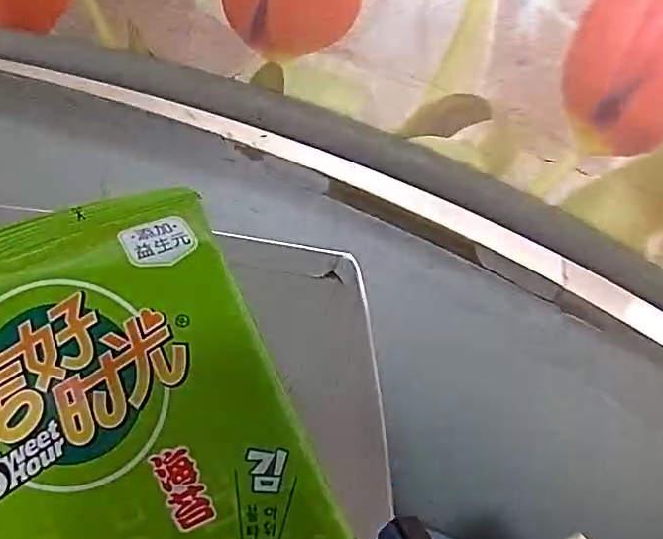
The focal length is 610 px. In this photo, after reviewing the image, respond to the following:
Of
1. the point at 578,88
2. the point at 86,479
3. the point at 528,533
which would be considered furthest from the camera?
the point at 528,533

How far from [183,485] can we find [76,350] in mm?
32

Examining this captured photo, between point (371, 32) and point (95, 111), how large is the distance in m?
0.185

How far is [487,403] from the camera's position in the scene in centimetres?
37.6

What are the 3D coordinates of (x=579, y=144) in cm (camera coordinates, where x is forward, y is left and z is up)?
(24.0, -10.6, 5.5)

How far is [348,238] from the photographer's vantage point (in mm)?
343

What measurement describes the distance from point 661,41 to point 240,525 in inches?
9.10

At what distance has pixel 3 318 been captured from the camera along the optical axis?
0.102 m

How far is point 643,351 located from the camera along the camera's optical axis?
327 mm

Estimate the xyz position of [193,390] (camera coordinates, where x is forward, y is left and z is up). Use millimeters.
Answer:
(108, 25, -22)

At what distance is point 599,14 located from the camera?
0.209 metres

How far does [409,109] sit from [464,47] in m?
0.037

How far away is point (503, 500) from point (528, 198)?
0.255m

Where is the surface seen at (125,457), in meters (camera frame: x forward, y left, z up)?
(0.097, 0.035, -0.032)

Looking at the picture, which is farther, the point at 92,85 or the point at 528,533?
the point at 528,533

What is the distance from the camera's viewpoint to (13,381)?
0.097 meters

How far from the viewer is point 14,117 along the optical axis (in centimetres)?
35.0

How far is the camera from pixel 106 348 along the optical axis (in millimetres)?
106

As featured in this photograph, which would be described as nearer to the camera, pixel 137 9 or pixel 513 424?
pixel 137 9

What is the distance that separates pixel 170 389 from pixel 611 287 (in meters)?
0.308

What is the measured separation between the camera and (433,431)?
39.6cm

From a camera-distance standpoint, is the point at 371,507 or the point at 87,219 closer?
the point at 87,219

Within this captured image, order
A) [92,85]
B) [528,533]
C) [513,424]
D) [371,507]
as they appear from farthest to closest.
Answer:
1. [528,533]
2. [513,424]
3. [92,85]
4. [371,507]
